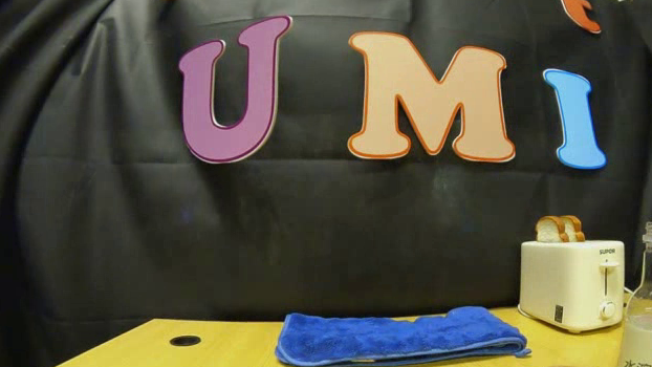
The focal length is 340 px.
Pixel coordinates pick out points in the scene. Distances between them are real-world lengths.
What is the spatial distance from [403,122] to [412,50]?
0.19 metres

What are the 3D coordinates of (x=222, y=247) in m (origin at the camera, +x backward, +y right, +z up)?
(-0.597, -0.196, -0.127)

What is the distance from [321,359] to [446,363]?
150 mm

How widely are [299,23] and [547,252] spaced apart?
2.351ft

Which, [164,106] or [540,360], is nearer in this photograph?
[540,360]

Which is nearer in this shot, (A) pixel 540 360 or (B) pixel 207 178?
(A) pixel 540 360

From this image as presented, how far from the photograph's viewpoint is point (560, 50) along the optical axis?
670 mm

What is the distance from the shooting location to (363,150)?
2.006ft

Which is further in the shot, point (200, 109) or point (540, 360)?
point (200, 109)

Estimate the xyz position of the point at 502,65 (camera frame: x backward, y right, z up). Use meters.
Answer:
(-0.649, 0.375, 0.326)

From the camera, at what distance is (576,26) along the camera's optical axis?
69.4cm

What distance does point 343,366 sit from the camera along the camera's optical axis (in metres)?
0.34

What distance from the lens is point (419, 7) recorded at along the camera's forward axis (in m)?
0.69

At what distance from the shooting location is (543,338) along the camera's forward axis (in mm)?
355

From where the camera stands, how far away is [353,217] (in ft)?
1.96

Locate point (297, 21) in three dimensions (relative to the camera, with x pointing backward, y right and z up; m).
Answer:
(-0.673, -0.083, 0.413)

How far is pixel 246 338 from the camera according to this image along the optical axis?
1.555 ft

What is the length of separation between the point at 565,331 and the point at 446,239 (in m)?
0.29

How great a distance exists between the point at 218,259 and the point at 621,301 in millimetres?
707

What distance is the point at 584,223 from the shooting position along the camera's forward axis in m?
0.58

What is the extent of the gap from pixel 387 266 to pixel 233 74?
0.52 metres
